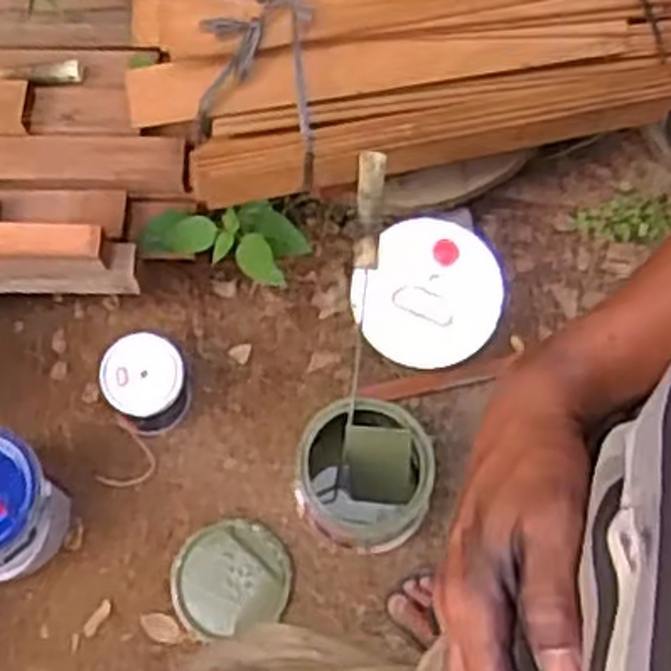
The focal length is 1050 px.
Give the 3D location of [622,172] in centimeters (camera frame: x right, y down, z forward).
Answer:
(44.1, -25.3, 161.1)

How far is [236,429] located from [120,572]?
0.804 feet

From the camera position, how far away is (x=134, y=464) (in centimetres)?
148.9

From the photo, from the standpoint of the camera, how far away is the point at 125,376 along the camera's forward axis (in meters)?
1.372

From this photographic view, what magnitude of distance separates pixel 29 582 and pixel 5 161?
1.875 ft

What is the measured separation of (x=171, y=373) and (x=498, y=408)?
0.956 metres

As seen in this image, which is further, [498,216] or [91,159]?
[498,216]

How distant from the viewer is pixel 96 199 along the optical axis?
1416 mm

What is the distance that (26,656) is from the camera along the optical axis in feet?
4.651

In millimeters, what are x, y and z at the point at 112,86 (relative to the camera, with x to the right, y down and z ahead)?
(-322, -357, 1460)

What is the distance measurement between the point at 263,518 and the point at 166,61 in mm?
638

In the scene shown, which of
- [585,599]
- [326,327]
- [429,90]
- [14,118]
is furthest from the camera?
[326,327]

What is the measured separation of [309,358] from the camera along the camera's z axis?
1545 millimetres

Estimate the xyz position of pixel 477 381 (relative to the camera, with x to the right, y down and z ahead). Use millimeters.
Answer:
(200, 61, 1519)

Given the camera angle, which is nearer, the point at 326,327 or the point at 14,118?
the point at 14,118

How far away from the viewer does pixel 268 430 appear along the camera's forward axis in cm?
151.4

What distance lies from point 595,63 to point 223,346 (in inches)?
25.75

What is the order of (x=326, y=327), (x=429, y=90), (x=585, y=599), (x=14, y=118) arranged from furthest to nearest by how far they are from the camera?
(x=326, y=327)
(x=14, y=118)
(x=429, y=90)
(x=585, y=599)

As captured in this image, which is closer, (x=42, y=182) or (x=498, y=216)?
(x=42, y=182)

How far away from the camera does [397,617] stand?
1.427 meters

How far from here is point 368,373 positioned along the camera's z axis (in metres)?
1.551

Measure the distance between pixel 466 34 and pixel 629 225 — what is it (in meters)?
0.503

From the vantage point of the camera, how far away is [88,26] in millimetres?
1483
